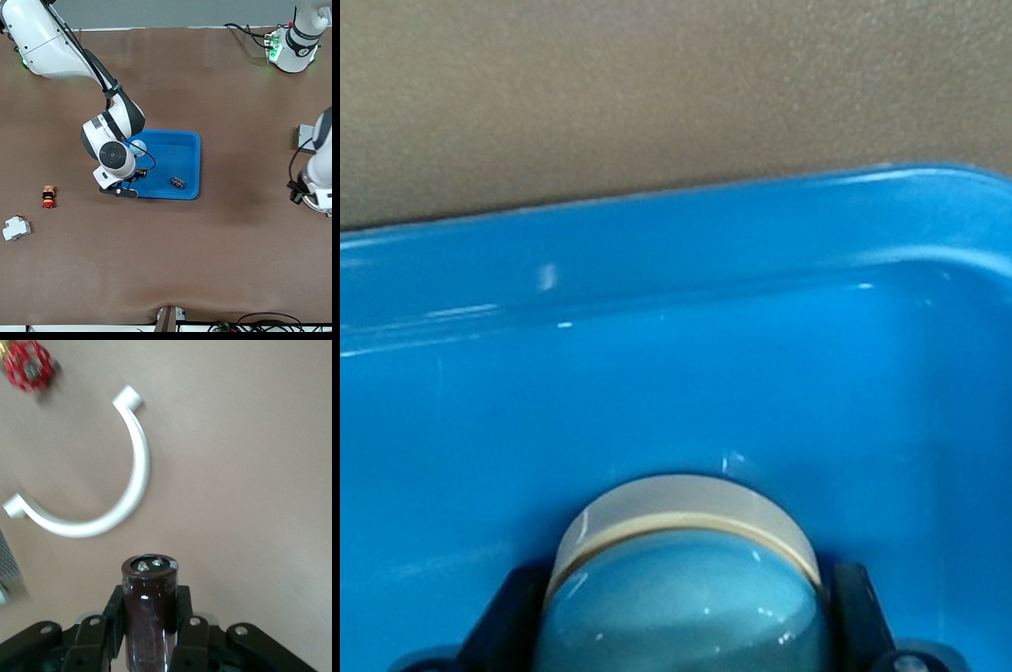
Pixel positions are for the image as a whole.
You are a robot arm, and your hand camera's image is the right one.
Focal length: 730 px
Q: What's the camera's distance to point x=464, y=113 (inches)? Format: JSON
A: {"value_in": 5.2}
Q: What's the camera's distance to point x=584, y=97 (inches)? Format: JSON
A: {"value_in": 5.1}
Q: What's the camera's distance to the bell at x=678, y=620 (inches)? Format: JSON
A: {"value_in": 4.9}
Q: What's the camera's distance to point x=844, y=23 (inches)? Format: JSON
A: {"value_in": 5.0}
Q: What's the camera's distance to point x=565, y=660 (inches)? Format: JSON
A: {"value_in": 5.1}
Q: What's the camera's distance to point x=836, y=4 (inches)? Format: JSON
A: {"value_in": 4.9}
